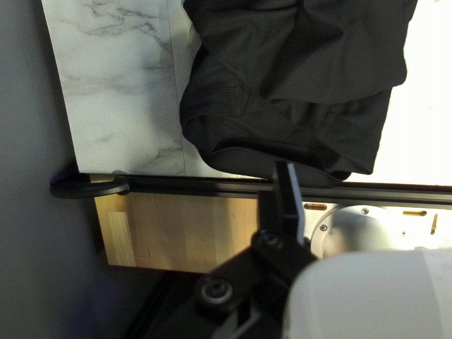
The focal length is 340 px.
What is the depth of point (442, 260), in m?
0.07
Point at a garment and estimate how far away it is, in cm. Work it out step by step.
Pixel: (299, 68)
Opposite edges: (184, 92), (390, 92)
Size in pixels = 390 - 184 = 206 px
Real size ≈ 21.1 cm
Distance = focal length * real size / size in pixels = 340 * 21.1 / 206 = 34.8 cm
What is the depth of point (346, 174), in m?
0.38
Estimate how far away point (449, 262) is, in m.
0.07
